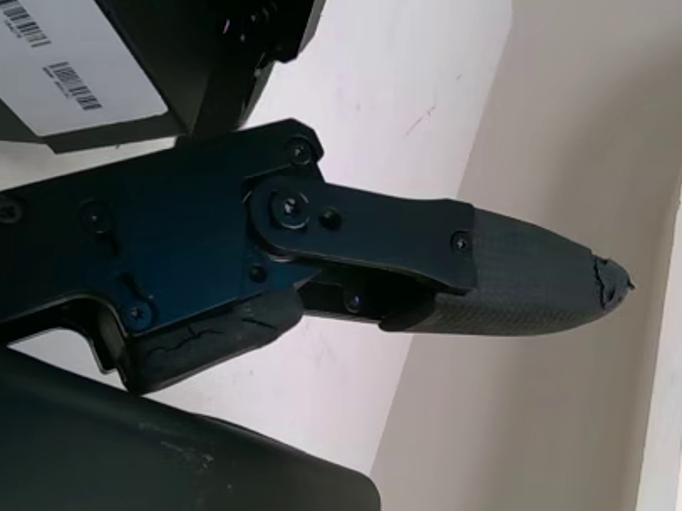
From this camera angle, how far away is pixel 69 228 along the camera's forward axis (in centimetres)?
7.7

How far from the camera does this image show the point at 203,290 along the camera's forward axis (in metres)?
0.083

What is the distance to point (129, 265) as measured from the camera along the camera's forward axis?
0.079 metres

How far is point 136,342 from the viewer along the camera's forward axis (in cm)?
7.9

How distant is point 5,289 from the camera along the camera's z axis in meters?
0.072

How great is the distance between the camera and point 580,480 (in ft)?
1.992

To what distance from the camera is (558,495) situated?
0.606 meters
